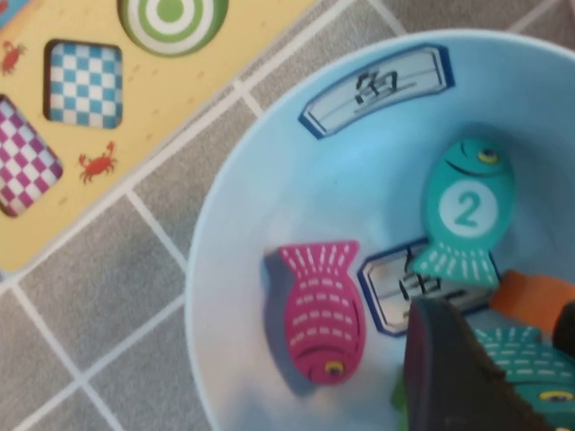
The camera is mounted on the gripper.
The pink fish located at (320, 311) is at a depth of 0.16 meters.
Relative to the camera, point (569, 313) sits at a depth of 0.11 meters.
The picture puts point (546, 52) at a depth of 0.13 meters.
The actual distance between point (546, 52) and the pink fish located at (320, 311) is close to 0.09 meters.
